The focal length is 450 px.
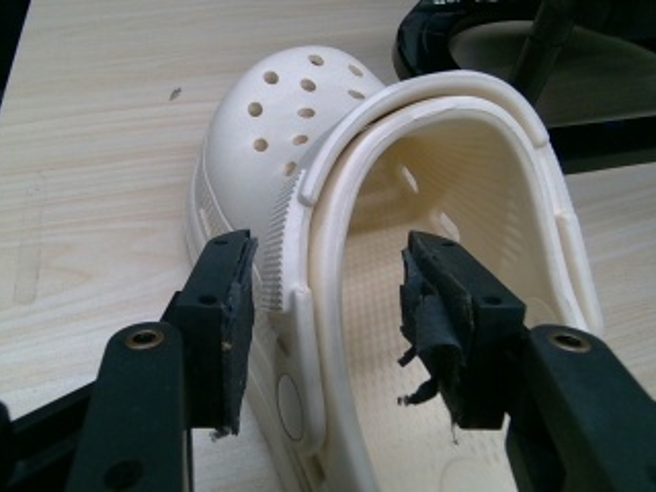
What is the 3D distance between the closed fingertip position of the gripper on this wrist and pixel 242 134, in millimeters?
82

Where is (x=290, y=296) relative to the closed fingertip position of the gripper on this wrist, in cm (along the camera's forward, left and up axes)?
(-2.6, 0.9, -0.3)

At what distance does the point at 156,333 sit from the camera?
6.9 centimetres

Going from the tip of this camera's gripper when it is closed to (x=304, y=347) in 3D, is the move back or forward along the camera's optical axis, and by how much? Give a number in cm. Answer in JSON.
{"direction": "back", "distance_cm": 2.8}

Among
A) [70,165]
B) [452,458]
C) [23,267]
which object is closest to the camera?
[452,458]

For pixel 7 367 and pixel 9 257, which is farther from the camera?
pixel 9 257

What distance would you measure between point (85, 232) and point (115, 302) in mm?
46

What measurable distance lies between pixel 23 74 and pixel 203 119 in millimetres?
140

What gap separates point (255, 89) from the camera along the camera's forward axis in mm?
177

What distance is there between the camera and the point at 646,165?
0.928 feet

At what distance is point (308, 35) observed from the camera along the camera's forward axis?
36.1cm

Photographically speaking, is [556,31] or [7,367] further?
[556,31]

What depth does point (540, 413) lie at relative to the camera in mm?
69

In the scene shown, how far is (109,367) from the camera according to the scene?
0.199 ft

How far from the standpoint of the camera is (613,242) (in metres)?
0.236

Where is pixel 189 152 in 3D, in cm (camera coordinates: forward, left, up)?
(25.2, 8.1, 5.4)

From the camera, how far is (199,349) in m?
0.073

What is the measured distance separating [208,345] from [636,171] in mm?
294

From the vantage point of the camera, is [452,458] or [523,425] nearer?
[523,425]

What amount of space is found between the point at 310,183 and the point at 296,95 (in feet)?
0.314

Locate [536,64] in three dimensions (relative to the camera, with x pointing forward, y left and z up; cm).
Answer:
(21.1, -9.5, 8.4)

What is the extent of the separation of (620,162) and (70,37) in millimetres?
393

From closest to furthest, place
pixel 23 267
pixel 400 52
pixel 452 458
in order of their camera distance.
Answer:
pixel 452 458, pixel 23 267, pixel 400 52

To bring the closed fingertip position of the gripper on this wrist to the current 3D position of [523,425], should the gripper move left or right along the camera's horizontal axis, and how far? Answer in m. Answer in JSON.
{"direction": "right", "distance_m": 0.030}

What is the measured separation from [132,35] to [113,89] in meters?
0.079

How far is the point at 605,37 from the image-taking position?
0.399 metres

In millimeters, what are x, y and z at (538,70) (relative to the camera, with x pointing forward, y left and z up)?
(213, -97, 81)
